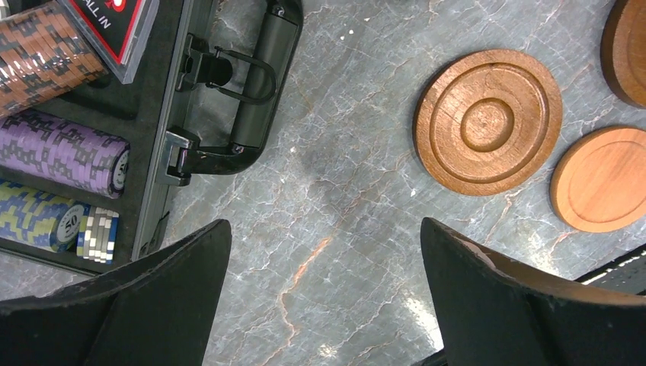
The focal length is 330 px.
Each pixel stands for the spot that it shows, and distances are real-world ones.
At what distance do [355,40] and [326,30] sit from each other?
0.071 ft

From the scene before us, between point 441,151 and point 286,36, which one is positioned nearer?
point 286,36

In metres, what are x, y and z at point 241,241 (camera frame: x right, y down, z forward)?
(-0.075, 0.049, 0.282)

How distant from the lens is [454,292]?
0.356ft

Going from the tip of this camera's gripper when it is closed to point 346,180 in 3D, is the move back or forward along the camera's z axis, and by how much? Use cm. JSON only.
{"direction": "forward", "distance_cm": 11.7}

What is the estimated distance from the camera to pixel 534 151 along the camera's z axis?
0.252 m

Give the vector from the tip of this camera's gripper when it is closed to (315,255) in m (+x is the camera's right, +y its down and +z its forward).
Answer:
(-0.010, 0.044, 0.139)

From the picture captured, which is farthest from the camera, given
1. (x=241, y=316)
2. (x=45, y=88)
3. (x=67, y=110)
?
(x=241, y=316)

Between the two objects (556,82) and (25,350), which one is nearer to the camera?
(25,350)

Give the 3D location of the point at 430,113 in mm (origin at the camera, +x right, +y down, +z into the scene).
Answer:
(75, -51, 241)

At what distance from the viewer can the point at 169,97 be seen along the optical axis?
193 mm

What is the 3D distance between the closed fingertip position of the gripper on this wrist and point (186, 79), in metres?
0.121

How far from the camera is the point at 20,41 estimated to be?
0.160 m

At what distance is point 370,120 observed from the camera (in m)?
0.252

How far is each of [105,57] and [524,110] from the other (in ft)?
0.920

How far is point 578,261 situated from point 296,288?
0.256 metres

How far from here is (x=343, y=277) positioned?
0.296m

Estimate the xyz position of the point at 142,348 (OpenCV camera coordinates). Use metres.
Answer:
(-0.044, 0.039, 0.078)

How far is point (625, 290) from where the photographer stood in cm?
30.5

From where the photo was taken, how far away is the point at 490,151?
9.99 inches

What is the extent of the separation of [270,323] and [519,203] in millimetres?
247

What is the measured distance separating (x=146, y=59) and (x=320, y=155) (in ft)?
0.432

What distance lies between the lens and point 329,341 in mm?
319

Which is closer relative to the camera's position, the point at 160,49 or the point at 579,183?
the point at 160,49

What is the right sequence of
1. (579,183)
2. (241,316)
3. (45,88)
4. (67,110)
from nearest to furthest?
(45,88)
(67,110)
(579,183)
(241,316)

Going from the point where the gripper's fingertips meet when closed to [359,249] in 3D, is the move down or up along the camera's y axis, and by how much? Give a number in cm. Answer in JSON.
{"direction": "down", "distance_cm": 3.9}

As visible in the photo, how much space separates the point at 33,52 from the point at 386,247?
26.2 cm
